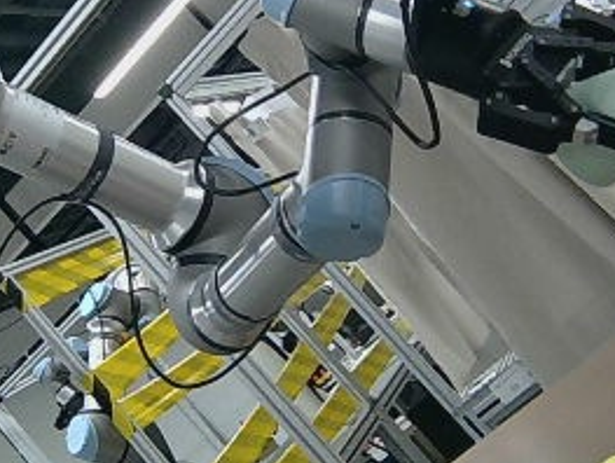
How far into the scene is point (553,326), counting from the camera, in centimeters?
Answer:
I'd estimate 213.1 cm.
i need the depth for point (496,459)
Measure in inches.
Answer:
Around 58.7 in.
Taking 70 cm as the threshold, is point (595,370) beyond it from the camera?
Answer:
Yes
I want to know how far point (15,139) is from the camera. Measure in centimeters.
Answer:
112.3 cm or so.
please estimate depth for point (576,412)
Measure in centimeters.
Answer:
It's 137.7 cm away.
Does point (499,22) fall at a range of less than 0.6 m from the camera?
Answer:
No
